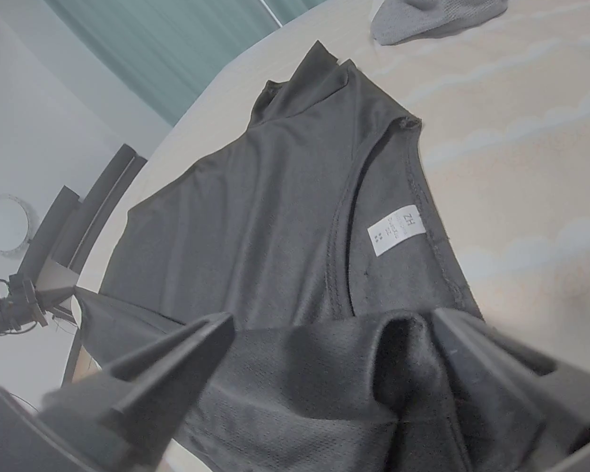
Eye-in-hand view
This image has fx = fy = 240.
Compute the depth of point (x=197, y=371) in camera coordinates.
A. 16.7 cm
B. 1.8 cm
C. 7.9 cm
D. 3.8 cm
C.

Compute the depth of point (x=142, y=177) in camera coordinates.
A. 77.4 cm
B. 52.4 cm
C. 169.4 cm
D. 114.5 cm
A.

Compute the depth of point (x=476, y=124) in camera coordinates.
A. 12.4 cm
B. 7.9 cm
A.

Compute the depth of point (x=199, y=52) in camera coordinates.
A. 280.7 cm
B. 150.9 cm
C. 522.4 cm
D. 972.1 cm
B.

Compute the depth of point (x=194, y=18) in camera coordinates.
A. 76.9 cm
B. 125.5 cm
B.

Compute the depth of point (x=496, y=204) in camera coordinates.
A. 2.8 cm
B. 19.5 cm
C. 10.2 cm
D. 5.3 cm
C.

